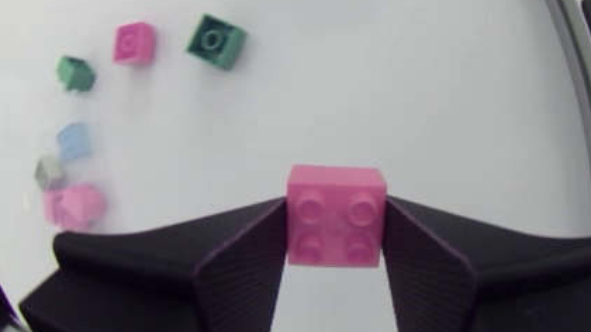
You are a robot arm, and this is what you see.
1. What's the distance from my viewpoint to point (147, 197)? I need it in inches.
Its depth is about 10.0 inches.
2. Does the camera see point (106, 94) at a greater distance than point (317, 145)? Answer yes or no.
Yes
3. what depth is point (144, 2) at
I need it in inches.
9.4 inches, roughly.
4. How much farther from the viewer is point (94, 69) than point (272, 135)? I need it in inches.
Something like 1.5 inches.
